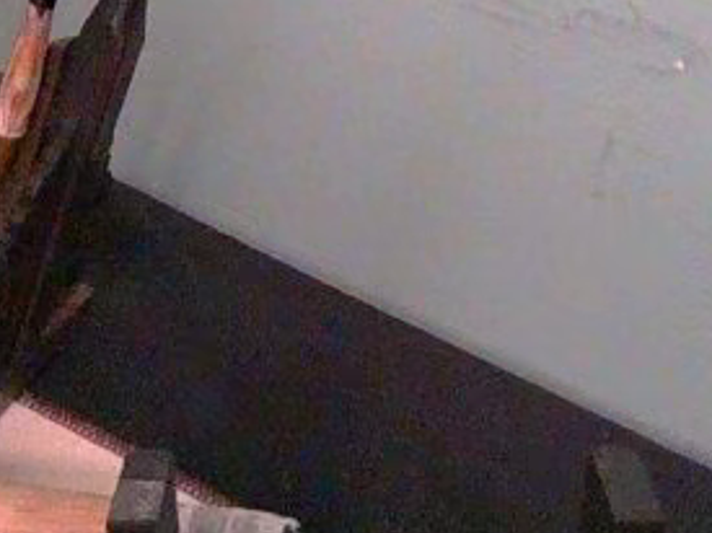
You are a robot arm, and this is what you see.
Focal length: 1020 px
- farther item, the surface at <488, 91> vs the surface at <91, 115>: surface at <488, 91>
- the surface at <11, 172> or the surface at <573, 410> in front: surface at <11, 172>
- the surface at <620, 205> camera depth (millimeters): 421
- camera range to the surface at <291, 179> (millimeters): 454
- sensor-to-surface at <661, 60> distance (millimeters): 392
